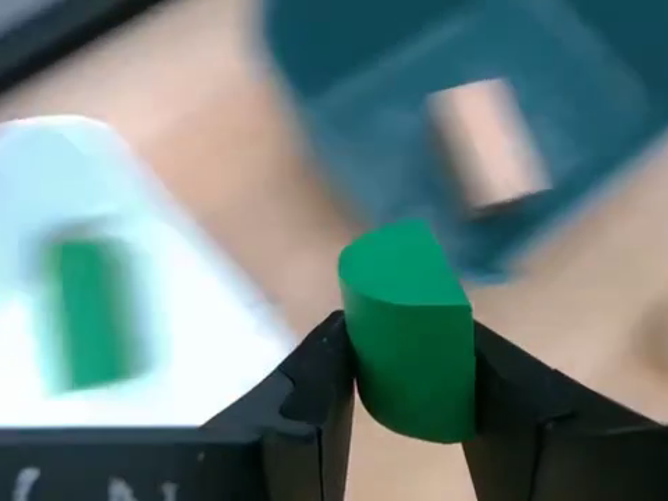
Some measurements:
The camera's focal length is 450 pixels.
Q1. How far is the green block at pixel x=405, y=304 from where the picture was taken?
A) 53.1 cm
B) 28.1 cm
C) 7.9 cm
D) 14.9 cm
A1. C) 7.9 cm

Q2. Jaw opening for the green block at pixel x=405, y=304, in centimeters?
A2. 2.3 cm

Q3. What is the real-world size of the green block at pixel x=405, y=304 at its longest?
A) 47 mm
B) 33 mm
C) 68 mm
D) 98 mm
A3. A) 47 mm

